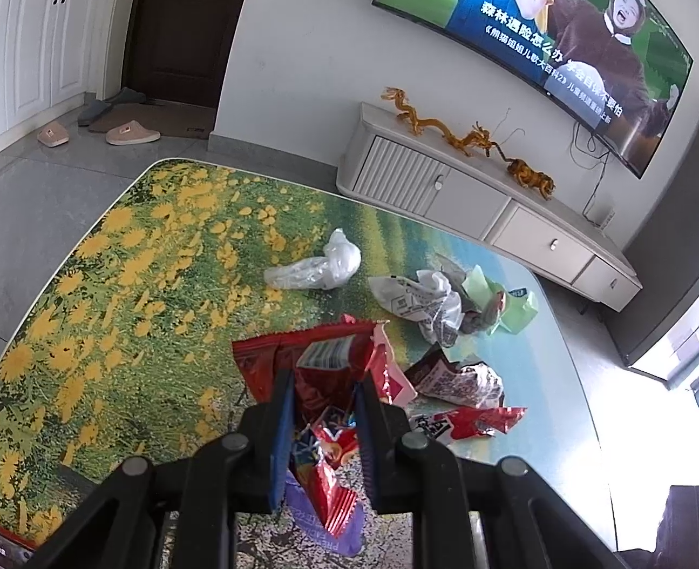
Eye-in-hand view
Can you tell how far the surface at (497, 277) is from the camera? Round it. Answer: Estimated at 0.43 m.
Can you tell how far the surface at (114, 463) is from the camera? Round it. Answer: Estimated at 0.14 m.
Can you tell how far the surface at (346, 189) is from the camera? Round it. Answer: Estimated at 1.17 m.
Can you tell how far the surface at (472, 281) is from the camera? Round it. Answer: Estimated at 0.33 m.
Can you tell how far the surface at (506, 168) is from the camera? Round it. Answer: Estimated at 1.28 m.
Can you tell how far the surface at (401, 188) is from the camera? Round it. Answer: Estimated at 1.15 m.
